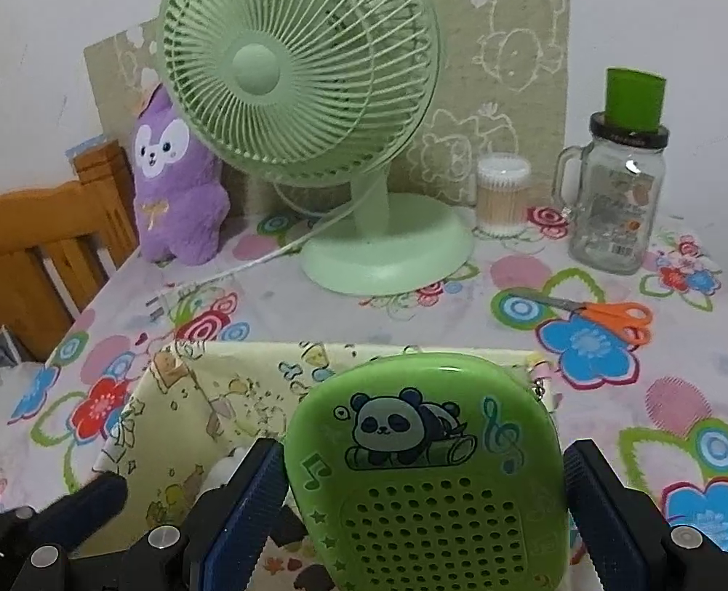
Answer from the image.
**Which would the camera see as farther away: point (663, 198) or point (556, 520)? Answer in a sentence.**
As for point (663, 198) and point (556, 520), the farther away is point (663, 198).

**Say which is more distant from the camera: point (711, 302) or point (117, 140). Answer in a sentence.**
Of point (711, 302) and point (117, 140), the more remote from the camera is point (117, 140).

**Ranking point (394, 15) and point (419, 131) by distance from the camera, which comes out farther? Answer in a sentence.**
Of point (394, 15) and point (419, 131), the camera is farther from point (419, 131).

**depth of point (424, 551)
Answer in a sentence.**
Measured from the camera, point (424, 551) is 10.5 cm away.

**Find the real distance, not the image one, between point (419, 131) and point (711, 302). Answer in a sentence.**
The estimated distance from point (711, 302) to point (419, 131) is 35.4 cm.

